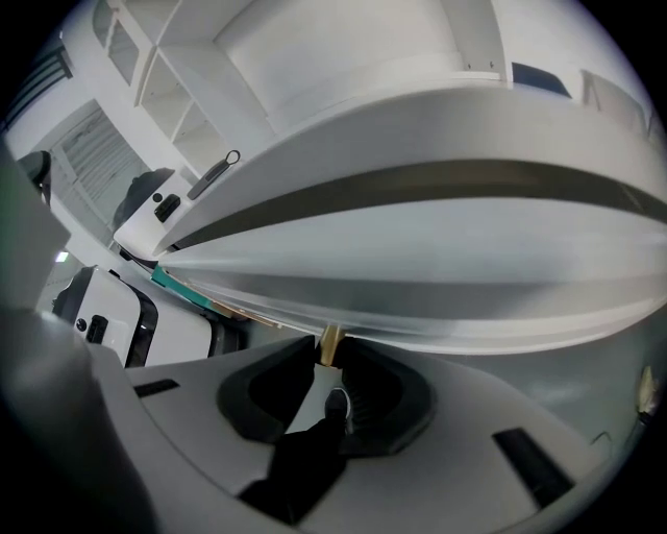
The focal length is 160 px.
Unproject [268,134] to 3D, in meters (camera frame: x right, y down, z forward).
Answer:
(-0.242, -0.494, 0.480)

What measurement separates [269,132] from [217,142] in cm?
29.8

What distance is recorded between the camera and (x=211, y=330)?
0.794 m

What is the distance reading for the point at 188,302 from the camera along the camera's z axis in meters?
0.909

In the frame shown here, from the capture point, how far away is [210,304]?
2.384 ft

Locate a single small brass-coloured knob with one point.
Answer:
(329, 339)

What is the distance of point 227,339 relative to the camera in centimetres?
80.0

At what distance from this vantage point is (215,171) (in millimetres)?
315

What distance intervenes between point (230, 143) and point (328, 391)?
3.393 feet

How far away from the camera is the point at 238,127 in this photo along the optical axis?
1.223ft

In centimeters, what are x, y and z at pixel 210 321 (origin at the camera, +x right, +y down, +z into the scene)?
(-80.6, 39.1, 85.6)

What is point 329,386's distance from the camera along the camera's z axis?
610mm

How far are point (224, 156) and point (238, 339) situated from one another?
1.022 meters

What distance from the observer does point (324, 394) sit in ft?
1.974
